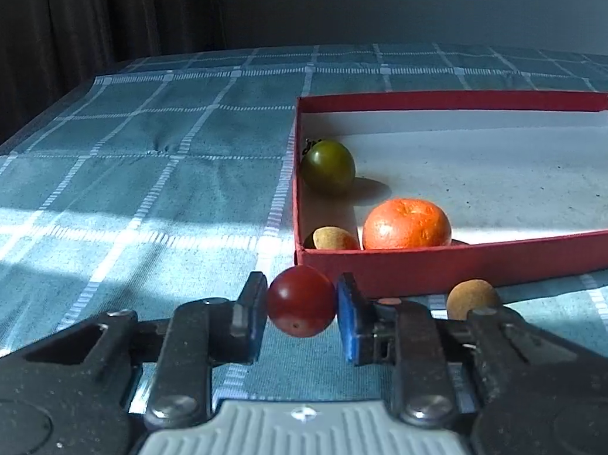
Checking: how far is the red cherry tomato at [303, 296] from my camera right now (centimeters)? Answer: 12.2
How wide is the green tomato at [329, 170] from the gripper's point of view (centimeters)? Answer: 3.4
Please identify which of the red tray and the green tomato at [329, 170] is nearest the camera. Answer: green tomato
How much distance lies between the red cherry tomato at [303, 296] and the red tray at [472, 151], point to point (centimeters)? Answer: 24.2
